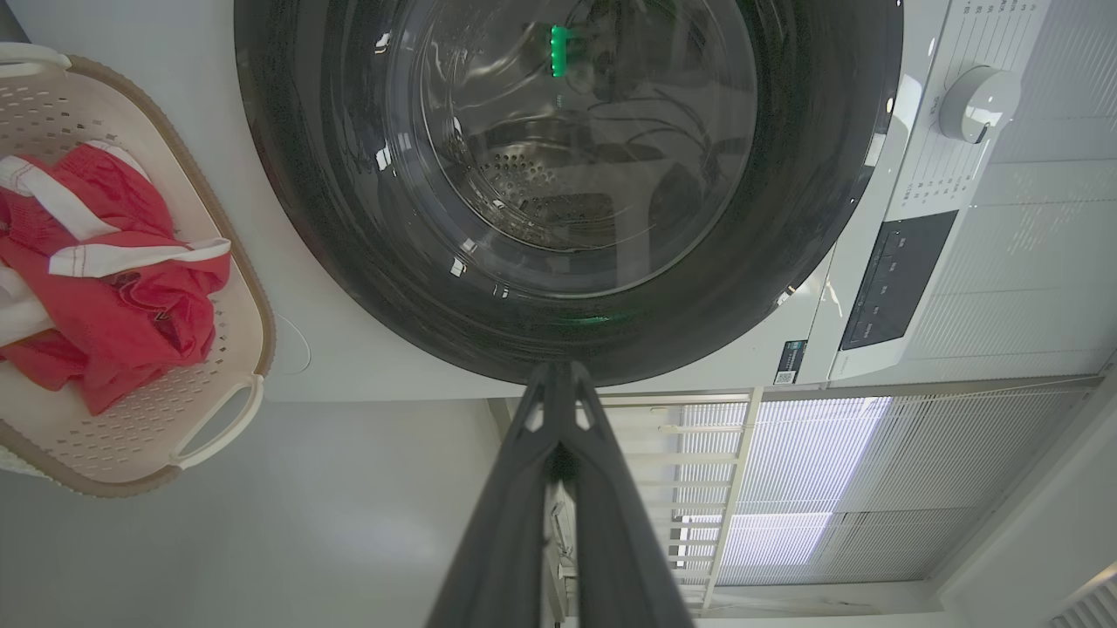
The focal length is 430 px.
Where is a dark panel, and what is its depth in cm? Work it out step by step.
Position in the image: (900, 278)
Endpoints: (867, 345), (920, 216)
Size in pixels = sqrt((920 - 867)^2 + (345 - 216)^2) = 139 px
True size: about 13.8 cm
Depth = focal length * true size / size in pixels = 430 * 13.8 / 139 = 42.7 cm
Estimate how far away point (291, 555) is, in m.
0.637
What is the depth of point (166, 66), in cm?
31.3
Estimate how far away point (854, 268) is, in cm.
39.2
